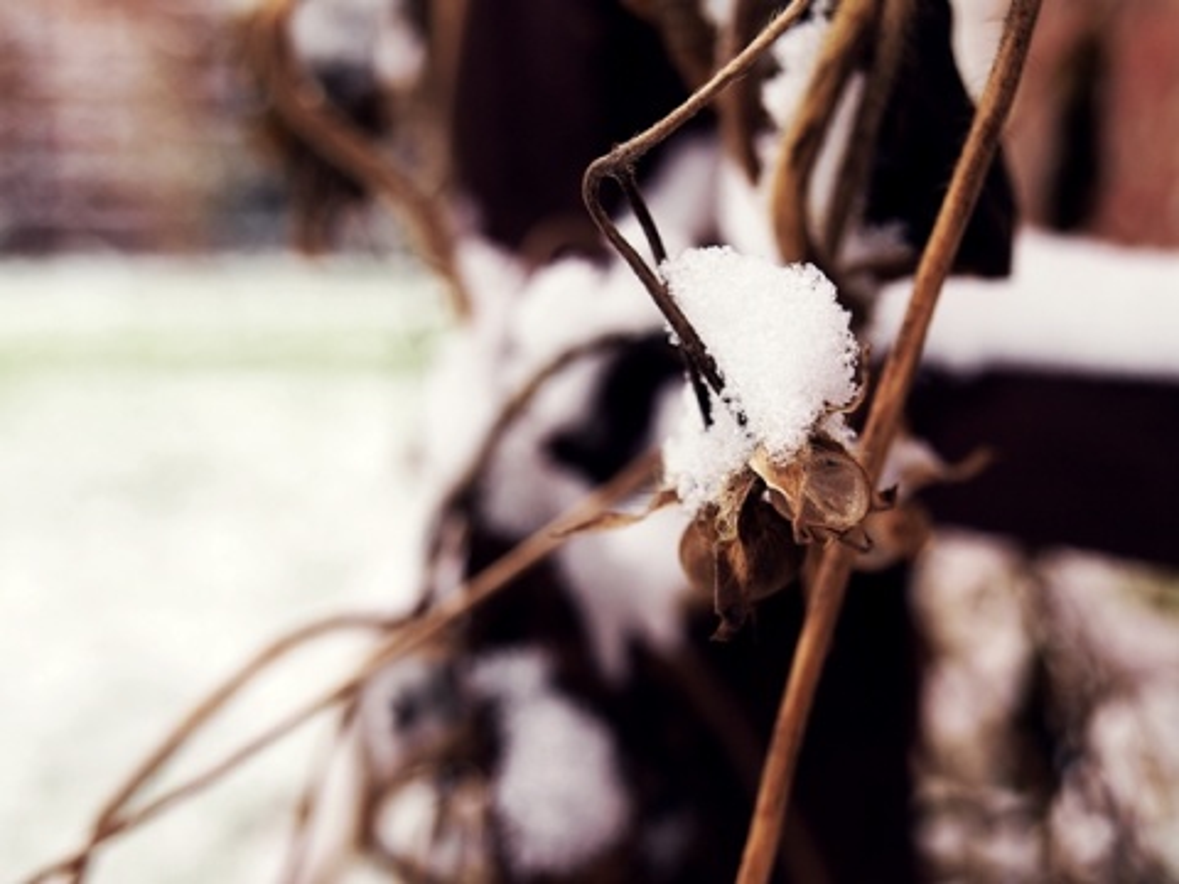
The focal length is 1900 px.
how far is it the dried seed pod at (740,558) to pixel (799,163)
A rough figure will do. Tell me briefly.
approx 5 cm
How far is pixel (750,578) from the snow clump at (757,364)? A rough figure will do. Tell me briefly.
Estimated: 2 cm.
distance from camera to the dried seed pod at (740,558)? A rough figure will do. Tell me briefly.
15 cm or so.
Depth order question: does pixel (750,578) come after pixel (799,163) going away from the camera? True or false?
False
does the snow clump at (757,364) sit further than 21 cm away from the lens
True or false?
False
Find the depth of pixel (738,352). A rough figure will do. Tell me briefly.
Roughly 16 cm.
Camera-to-pixel (819,374) range? A rough figure will do. Tell me briefly.
Estimated at 16 cm.
